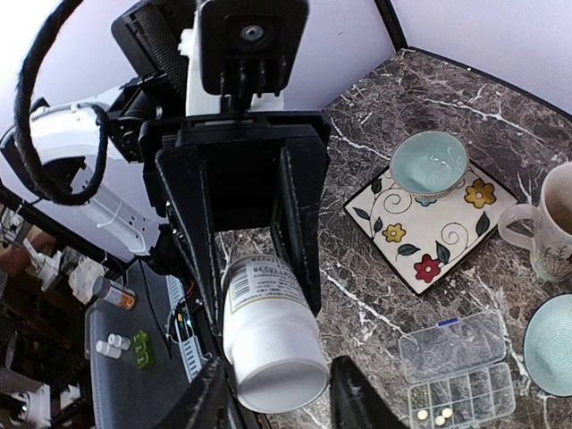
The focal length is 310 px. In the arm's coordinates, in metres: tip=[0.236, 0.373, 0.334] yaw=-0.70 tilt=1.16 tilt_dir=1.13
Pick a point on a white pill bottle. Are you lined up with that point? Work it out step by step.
White pill bottle: pixel (271, 339)
Going straight down, the gripper lands at: (278, 370)
Error right in the image: about 0.008 m, after correcting for the viewing angle (in raw pixels, the point is left of the landing spot)
Error up in the image: about 0.006 m
Image right, in the arm's axes = (cos(yaw), sin(yaw)) = (cos(-0.70), sin(-0.70)) = (0.765, -0.644)
Image up, in the arm's axes = (-sin(yaw), cos(yaw)) = (0.644, 0.765)
Move = error right * image right + error up * image up = 0.008 * (0.765, -0.644) + 0.006 * (0.644, 0.765) = (0.010, -0.001) m
Goal = tip + move = (0.236, 0.373) + (0.010, -0.001) = (0.246, 0.372) m
Length of the move = sqrt(0.010^2 + (-0.001)^2) = 0.010 m
Lined up (within 0.02 m)? 0.010 < 0.02, so yes
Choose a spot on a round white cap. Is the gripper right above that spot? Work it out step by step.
Round white cap: pixel (281, 368)
Going straight down, the gripper lands at: (278, 370)
Error right in the image: about 0.011 m
Error up in the image: about -0.002 m
Image right, in the arm's axes = (cos(yaw), sin(yaw)) = (cos(-0.70), sin(-0.70)) = (0.765, -0.644)
Image up, in the arm's axes = (-sin(yaw), cos(yaw)) = (0.644, 0.765)
Move = error right * image right + error up * image up = 0.011 * (0.765, -0.644) + (-0.002) * (0.644, 0.765) = (0.007, -0.009) m
Goal = tip + move = (0.236, 0.373) + (0.007, -0.009) = (0.243, 0.364) m
Length of the move = sqrt(0.007^2 + (-0.009)^2) = 0.011 m
Lined up (within 0.02 m)? 0.011 < 0.02, so yes
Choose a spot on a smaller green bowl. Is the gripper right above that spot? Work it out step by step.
Smaller green bowl: pixel (430, 161)
Going straight down, the gripper lands at: (278, 370)
Error right in the image: about 0.107 m
Error up in the image: about 0.309 m
Image right, in the arm's axes = (cos(yaw), sin(yaw)) = (cos(-0.70), sin(-0.70)) = (0.765, -0.644)
Image up, in the arm's axes = (-sin(yaw), cos(yaw)) = (0.644, 0.765)
Move = error right * image right + error up * image up = 0.107 * (0.765, -0.644) + 0.309 * (0.644, 0.765) = (0.281, 0.167) m
Goal = tip + move = (0.236, 0.373) + (0.281, 0.167) = (0.517, 0.540) m
Length of the move = sqrt(0.281^2 + 0.167^2) = 0.327 m
Lined up (within 0.02 m)? 0.327 >= 0.02, so no
